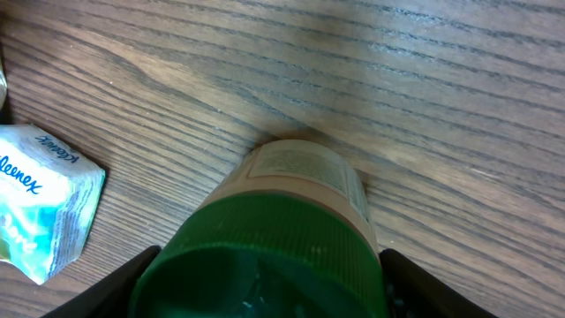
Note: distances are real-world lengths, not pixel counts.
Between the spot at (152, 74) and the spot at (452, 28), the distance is 13.3 cm.
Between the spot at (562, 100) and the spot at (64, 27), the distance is 22.2 cm.
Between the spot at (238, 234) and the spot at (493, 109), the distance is 11.6 cm.
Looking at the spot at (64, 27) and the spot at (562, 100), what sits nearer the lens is the spot at (562, 100).
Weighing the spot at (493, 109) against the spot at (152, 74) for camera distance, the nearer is the spot at (493, 109).
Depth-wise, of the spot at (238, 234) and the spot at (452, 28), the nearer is the spot at (238, 234).
